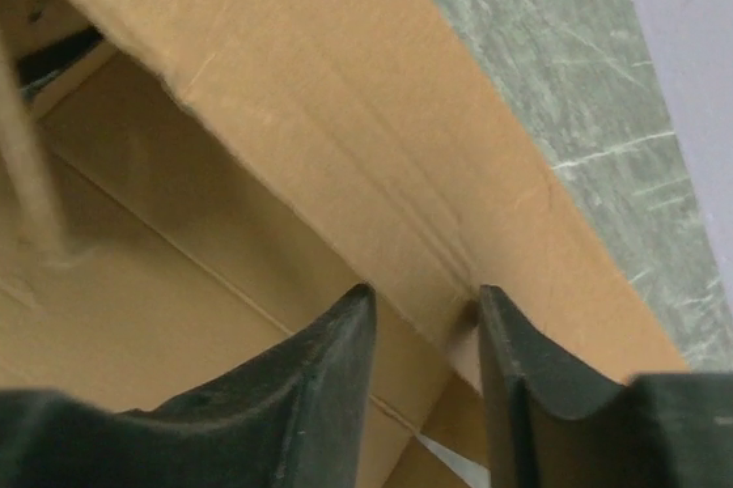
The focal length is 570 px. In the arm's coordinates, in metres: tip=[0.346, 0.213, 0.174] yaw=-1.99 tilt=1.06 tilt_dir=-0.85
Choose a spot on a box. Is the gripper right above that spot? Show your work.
Box: pixel (270, 149)
Going straight down, the gripper lands at: (426, 296)
Gap right in the image ≈ -0.045 m
Gap up in the image ≈ 0.032 m
Image right, in the arm's axes = (cos(yaw), sin(yaw)) = (cos(-1.99), sin(-1.99)) = (-0.407, -0.913)
Image up, in the arm's axes = (-sin(yaw), cos(yaw)) = (0.913, -0.407)
Move = gap right × image right + gap up × image up = -0.045 × (-0.407, -0.913) + 0.032 × (0.913, -0.407) = (0.048, 0.028) m
Goal = tip + move = (0.346, 0.213) + (0.048, 0.028) = (0.394, 0.241) m
Length of the move = √(0.048² + 0.028²) = 0.056 m
Lined up (within 0.02 m)? 0.056 ≥ 0.02, so no
